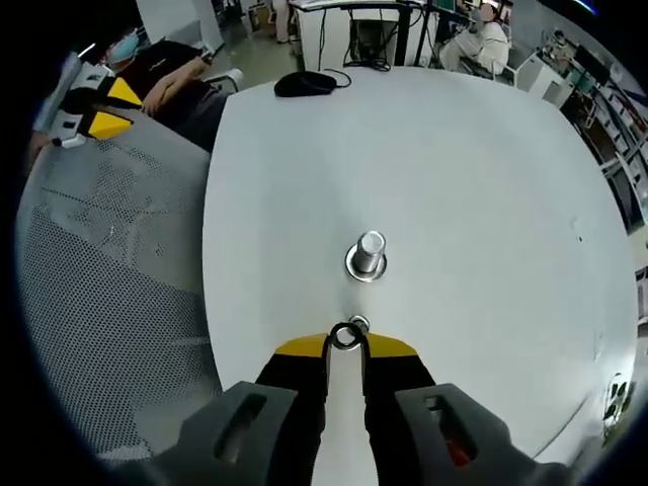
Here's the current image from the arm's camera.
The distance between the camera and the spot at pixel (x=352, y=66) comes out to 35.6 cm.
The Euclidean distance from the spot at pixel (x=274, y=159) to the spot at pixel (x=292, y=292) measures 17.2 cm.
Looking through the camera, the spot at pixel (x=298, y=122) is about 28.4 cm away.
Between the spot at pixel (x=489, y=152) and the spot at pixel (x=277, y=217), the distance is 33.0 cm.
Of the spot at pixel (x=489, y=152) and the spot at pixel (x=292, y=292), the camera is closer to the spot at pixel (x=292, y=292).
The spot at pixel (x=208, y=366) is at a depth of 19.1 cm.
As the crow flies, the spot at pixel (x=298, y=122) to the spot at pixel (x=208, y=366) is 35.8 cm.
